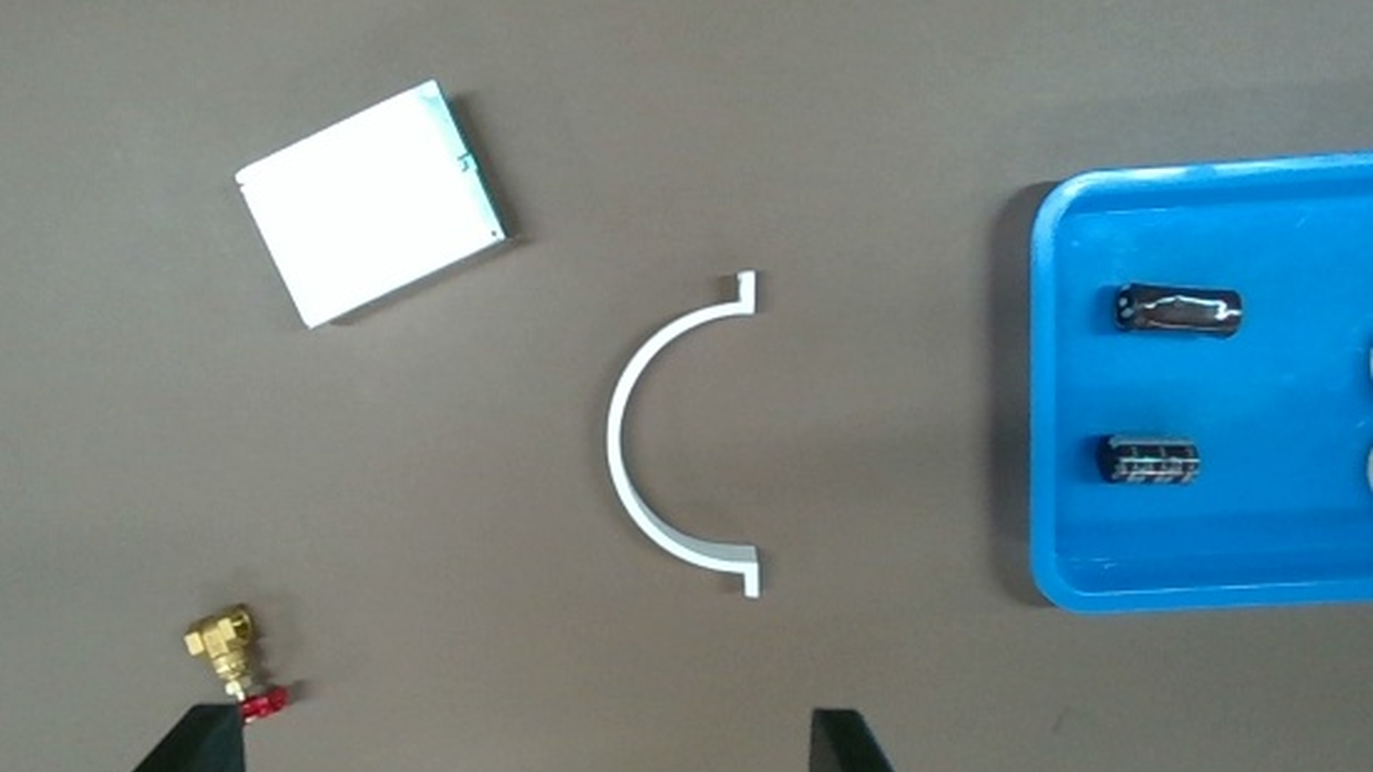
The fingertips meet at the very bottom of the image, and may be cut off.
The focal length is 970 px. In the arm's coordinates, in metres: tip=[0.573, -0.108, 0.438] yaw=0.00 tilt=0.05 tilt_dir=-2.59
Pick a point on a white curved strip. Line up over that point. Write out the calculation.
White curved strip: at (731, 559)
Spot straight below the gripper: (599, 416)
Gap right in the image ≈ 0.080 m
Gap up in the image ≈ -0.088 m
Image right, in the arm's axes = (cos(yaw), sin(yaw)) = (cos(0.00), sin(0.00)) = (1.000, 0.000)
Image up, in the arm's axes = (-sin(yaw), cos(yaw)) = (0.000, 1.000)
Move = gap right × image right + gap up × image up = 0.080 × (1.000, 0.000) + (-0.088) × (0.000, 1.000) = (0.080, -0.088) m
Target = tip + move = (0.573, -0.108) + (0.080, -0.088) = (0.653, -0.196) m
Distance to move = √(0.080² + (-0.088)²) = 0.119 m
Lined up before the move (within 0.02 m)? 0.119 ≥ 0.02, so no
